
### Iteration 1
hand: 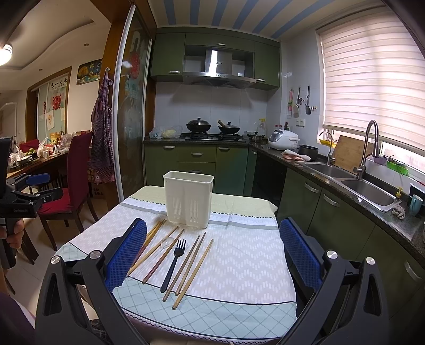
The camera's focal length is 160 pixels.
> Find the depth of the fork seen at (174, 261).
~0.350 m
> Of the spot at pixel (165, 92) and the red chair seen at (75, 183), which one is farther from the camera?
the spot at pixel (165, 92)
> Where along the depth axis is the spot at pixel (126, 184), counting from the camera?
~1.365 m

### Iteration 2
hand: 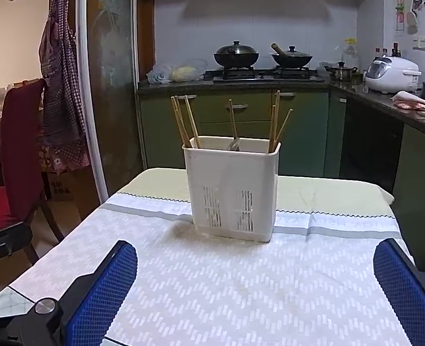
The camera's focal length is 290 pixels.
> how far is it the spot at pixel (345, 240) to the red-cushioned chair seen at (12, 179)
~1.223 m
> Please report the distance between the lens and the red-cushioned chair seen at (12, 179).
~1.026 m
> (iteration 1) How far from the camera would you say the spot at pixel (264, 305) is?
~0.240 m
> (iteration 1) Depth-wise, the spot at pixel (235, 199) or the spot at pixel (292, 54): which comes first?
the spot at pixel (235, 199)

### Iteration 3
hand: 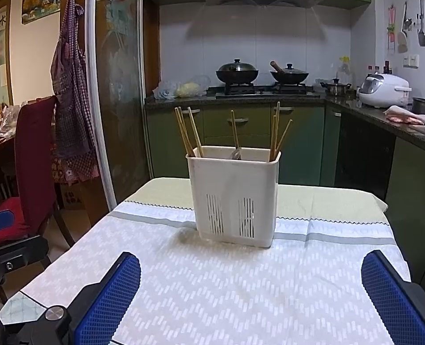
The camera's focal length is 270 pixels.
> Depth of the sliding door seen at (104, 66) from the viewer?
~1.231 m
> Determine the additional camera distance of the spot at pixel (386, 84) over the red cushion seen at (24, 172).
~0.306 m
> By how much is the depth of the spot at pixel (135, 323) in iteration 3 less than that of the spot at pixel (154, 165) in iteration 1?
1.616 m
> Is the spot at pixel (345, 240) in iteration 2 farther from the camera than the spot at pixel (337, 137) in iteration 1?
no
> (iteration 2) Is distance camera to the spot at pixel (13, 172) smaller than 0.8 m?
no
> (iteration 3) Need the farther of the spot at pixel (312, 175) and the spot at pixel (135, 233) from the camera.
the spot at pixel (312, 175)
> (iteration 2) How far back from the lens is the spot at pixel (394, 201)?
~1.085 m
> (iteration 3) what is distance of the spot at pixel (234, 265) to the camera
~0.413 m
